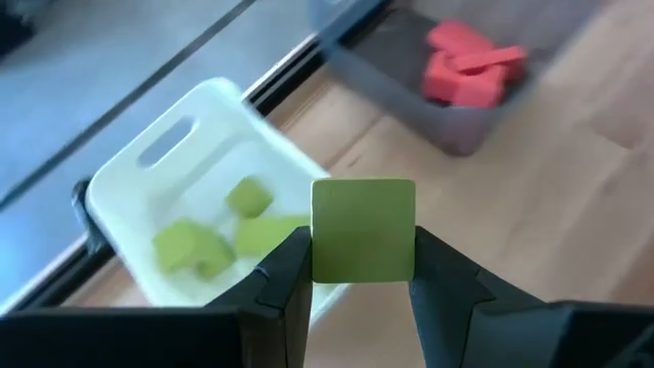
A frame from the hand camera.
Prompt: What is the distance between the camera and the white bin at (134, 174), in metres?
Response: about 0.269 metres

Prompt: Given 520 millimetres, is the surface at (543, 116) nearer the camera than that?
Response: yes

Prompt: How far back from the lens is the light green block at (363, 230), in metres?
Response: about 0.094 metres

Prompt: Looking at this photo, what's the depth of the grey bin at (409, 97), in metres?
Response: about 0.261 metres

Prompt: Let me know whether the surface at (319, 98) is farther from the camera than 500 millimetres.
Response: no

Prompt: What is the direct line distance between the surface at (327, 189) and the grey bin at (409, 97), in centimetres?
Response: about 19.1 centimetres

